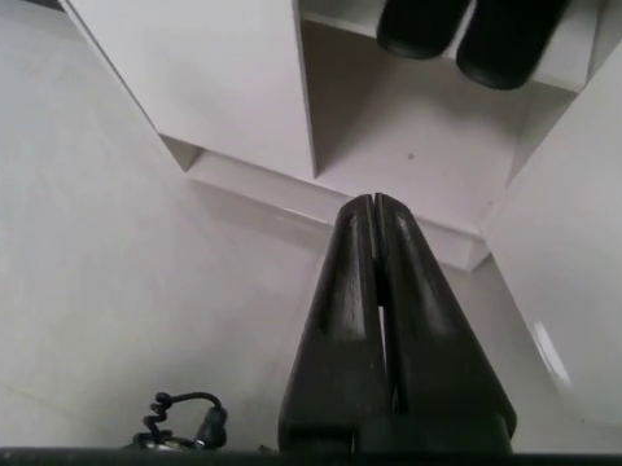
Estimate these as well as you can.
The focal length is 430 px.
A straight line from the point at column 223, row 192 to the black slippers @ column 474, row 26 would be 51.5 cm long.
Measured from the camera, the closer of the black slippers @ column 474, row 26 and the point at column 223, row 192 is the black slippers @ column 474, row 26.
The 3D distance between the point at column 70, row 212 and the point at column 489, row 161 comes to 73.6 cm.
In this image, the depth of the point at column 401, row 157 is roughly 62.5 cm.
